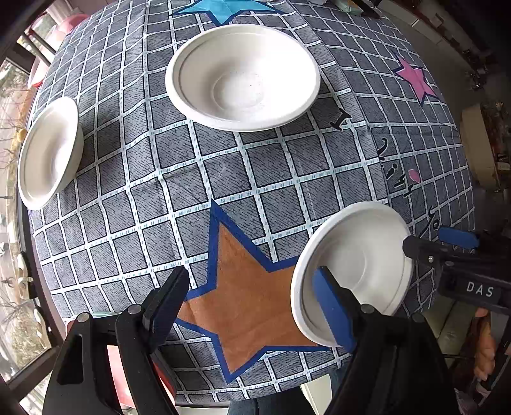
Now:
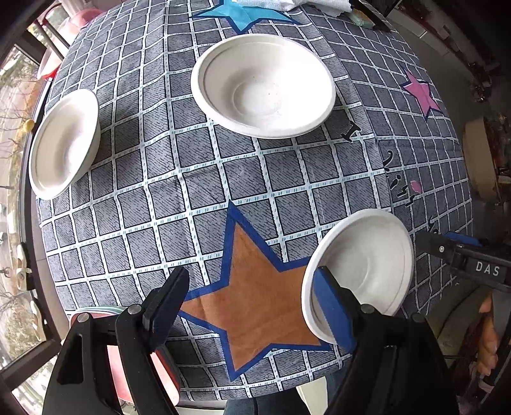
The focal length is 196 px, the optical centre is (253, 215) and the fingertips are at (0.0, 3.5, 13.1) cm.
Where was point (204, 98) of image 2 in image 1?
[178, 94]
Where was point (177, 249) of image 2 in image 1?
[162, 253]
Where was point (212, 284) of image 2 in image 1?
[199, 288]
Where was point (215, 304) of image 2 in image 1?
[204, 307]
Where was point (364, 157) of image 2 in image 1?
[356, 146]
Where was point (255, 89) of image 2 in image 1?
[236, 81]
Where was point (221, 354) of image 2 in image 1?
[215, 357]
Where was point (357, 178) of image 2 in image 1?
[349, 169]
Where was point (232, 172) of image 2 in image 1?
[213, 170]
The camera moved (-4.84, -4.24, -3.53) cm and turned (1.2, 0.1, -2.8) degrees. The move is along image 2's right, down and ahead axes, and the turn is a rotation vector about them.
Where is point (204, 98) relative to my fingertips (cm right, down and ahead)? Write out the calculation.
In image 1: (178, 94)
Lens distortion: too large to triangulate
Depth ~ 19.6 cm
Right of the camera ~ -5.8 cm
Down from the camera ~ -13.9 cm
From the fingertips = (right, down, depth) - fingertips = (-5.8, -13.9, 19.6) - (0.0, 3.5, 13.1) = (-5.8, -17.4, 6.5) cm
Between the fingers? no
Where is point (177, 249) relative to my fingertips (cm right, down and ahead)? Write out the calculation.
In image 1: (162, 253)
Lens distortion: too large to triangulate
Depth ~ 24.1 cm
Right of the camera ~ -10.0 cm
Down from the camera ~ 4.4 cm
From the fingertips = (right, down, depth) - fingertips = (-10.0, 4.4, 24.1) - (0.0, 3.5, 13.1) = (-10.0, 0.9, 11.0) cm
Between the fingers? no
